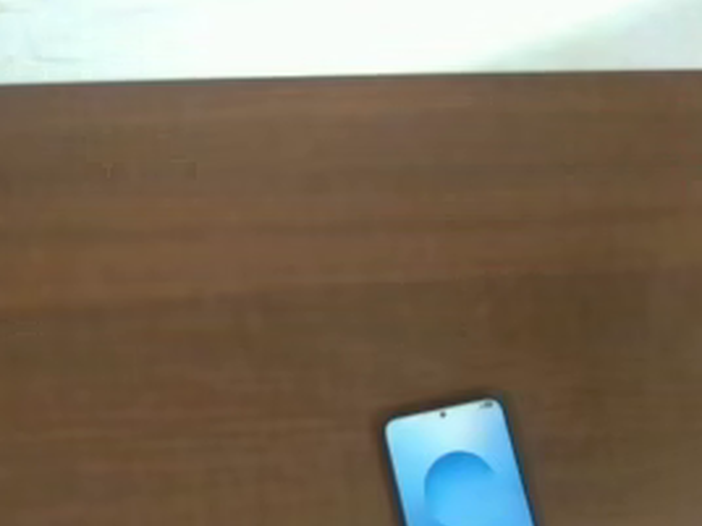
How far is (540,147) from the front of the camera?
582 millimetres

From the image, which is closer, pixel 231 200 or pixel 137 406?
pixel 137 406

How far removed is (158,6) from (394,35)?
146 mm

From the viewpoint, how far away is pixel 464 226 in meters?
0.555

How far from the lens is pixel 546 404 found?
1.692 ft

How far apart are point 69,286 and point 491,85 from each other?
31.0 centimetres

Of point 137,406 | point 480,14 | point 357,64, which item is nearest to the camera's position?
point 137,406

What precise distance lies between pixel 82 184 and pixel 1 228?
55mm

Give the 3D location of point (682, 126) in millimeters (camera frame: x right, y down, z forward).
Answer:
(235, -96, 601)

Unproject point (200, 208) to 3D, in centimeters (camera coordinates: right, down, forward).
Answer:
(-9.4, -3.4, 54.1)

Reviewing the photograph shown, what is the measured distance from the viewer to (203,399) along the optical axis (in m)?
0.497

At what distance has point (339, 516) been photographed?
479 millimetres

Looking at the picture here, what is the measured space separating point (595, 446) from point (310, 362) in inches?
7.15

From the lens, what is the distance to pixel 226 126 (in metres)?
0.564

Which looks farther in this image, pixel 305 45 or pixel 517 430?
pixel 305 45

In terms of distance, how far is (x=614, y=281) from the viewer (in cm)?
55.1

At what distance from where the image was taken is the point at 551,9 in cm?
54.0

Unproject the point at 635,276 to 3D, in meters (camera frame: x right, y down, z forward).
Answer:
(0.187, 0.009, 0.554)

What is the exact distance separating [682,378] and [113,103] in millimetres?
405

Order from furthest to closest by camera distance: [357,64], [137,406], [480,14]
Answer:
[357,64], [480,14], [137,406]

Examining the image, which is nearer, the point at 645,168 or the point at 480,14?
the point at 480,14

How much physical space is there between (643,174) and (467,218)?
0.431 feet

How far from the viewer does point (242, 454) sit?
1.600ft
